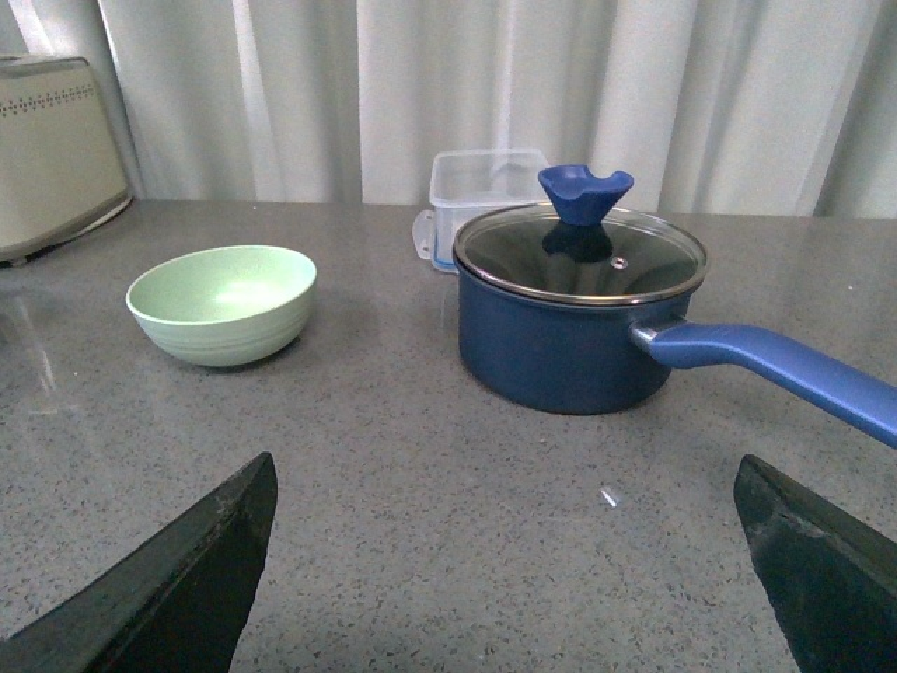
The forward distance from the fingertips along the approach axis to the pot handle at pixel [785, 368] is 13.9 centimeters.
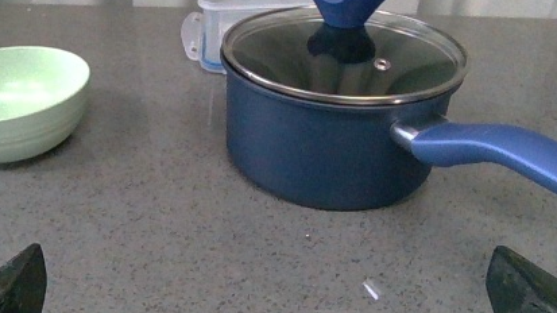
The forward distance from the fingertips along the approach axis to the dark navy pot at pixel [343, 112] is 21.1 centimeters.
